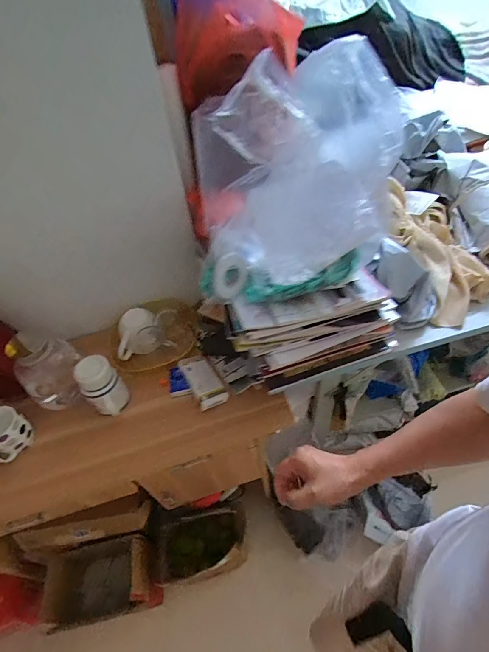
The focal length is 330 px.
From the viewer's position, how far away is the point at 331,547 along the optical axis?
104.9 cm

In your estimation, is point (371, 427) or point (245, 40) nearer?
point (245, 40)

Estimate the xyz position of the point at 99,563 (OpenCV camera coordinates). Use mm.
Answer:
(-520, 856, 1184)

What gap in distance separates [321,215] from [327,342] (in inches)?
9.50

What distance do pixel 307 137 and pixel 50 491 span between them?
0.872m

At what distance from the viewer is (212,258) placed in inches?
24.96

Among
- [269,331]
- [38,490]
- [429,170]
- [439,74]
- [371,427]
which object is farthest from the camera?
[439,74]

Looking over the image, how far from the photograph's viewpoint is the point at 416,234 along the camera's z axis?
889 mm

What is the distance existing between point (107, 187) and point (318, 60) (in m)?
0.563

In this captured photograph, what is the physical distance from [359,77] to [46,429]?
91.5 centimetres

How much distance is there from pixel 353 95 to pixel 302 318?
36.0 centimetres

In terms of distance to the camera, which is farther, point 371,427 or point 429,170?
point 371,427

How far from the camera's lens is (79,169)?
81.6 cm

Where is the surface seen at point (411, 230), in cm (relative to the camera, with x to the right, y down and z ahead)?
(45.1, -25.8, 88.7)

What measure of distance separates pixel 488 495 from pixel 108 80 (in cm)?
156.2

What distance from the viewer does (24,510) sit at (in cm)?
71.4

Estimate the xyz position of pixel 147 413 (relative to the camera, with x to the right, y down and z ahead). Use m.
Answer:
(-0.238, 0.214, 0.806)

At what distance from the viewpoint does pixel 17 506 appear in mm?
710

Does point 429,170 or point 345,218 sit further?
point 429,170

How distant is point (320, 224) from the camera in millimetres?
616

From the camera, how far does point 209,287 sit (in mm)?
597

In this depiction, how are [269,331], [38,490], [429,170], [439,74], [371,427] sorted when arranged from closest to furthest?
1. [269,331]
2. [38,490]
3. [429,170]
4. [371,427]
5. [439,74]

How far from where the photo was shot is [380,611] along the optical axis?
49.8 cm
